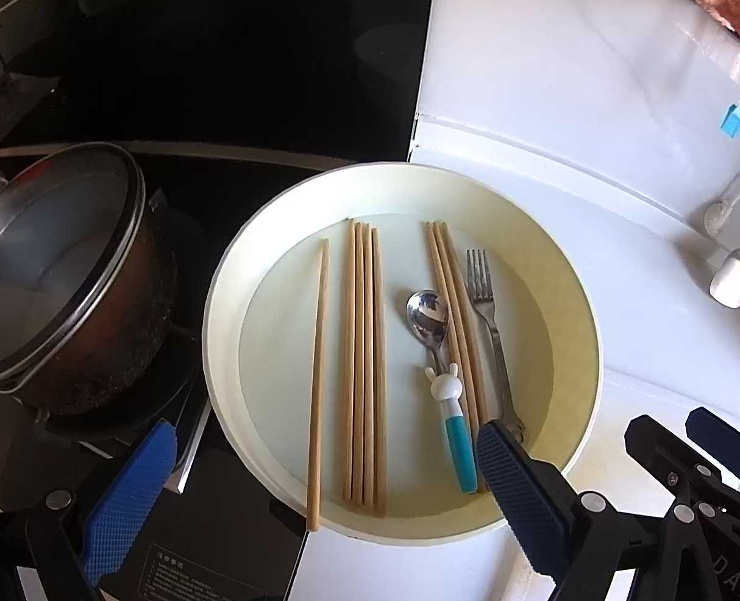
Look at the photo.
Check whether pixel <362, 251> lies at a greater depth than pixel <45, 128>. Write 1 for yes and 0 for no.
0

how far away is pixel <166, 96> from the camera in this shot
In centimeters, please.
35.3cm.

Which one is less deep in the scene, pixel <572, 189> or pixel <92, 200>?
The nearer one is pixel <92, 200>.

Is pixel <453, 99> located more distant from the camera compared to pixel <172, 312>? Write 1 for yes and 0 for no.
1

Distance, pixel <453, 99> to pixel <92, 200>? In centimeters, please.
Looks like 39.1cm.

